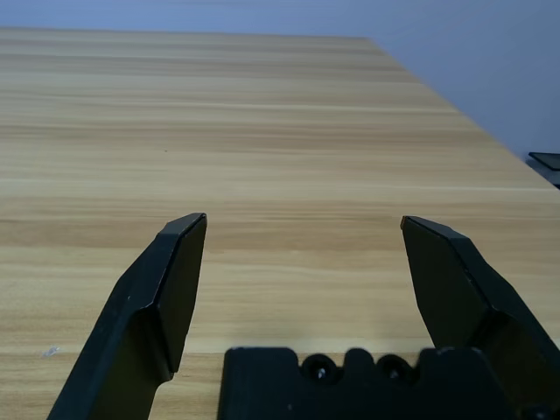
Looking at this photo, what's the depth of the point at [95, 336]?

6.8 cm

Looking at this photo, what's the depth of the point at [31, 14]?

66.4 cm

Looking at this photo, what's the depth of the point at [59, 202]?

29.4 cm

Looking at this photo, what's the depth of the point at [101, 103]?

43.5 cm

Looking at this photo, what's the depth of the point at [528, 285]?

22.6 cm

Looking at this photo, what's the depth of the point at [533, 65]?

72.4 cm

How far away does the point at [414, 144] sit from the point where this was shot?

38.0 cm

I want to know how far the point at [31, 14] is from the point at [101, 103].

41.9 cm

